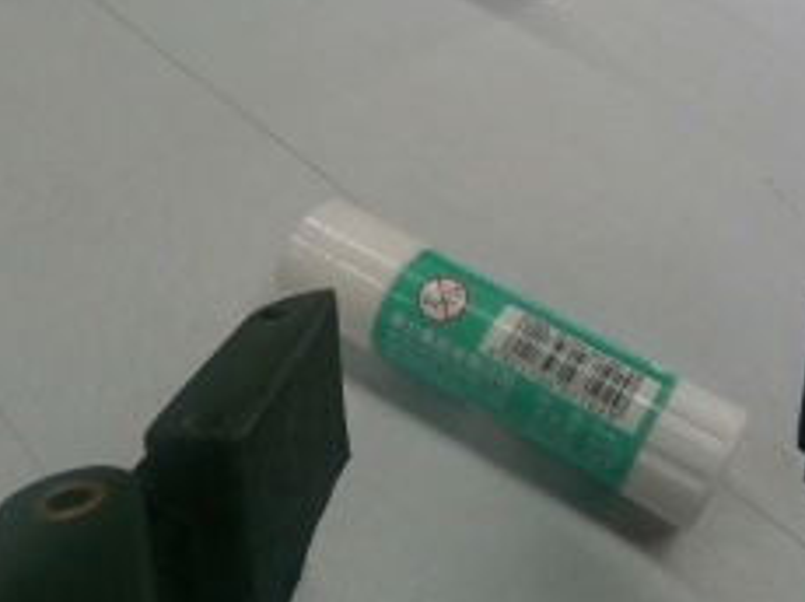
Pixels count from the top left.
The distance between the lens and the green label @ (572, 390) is 13.9 centimeters.
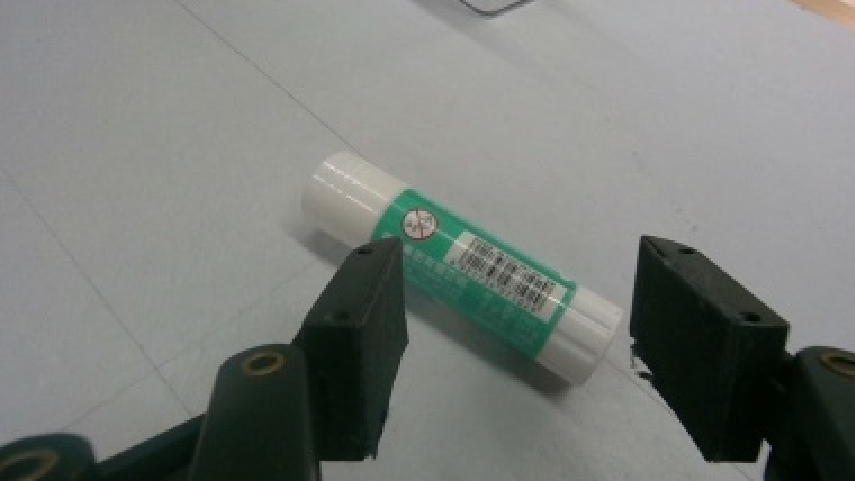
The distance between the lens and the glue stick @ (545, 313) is 12.9 centimeters.
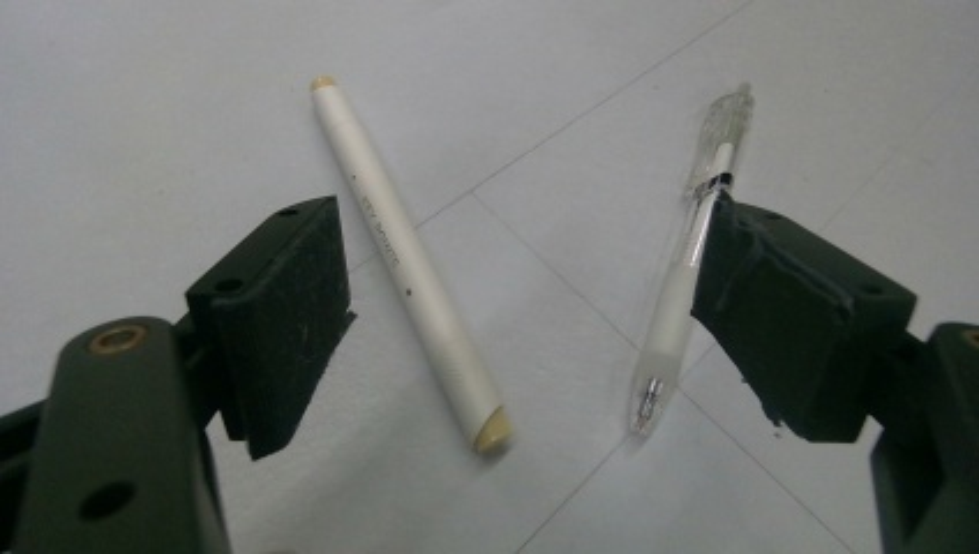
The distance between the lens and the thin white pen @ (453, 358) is 14.4 centimeters.
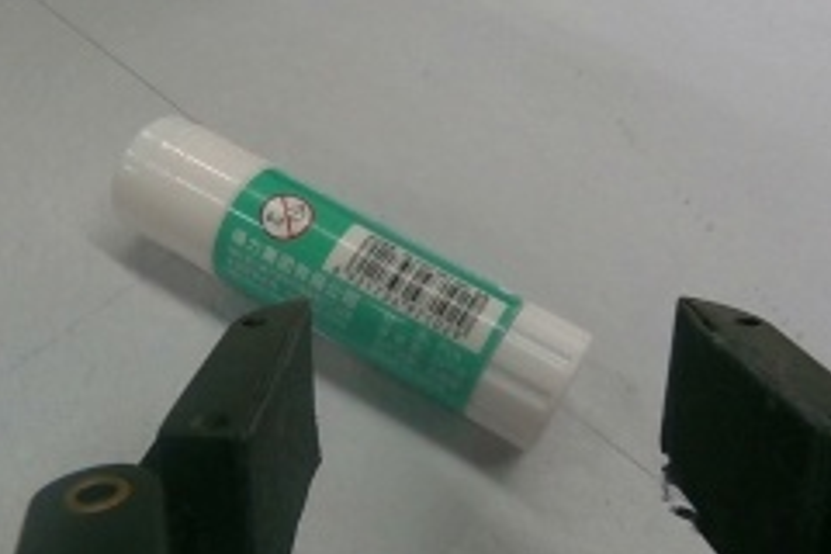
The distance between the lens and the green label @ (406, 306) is 13.6 centimeters.
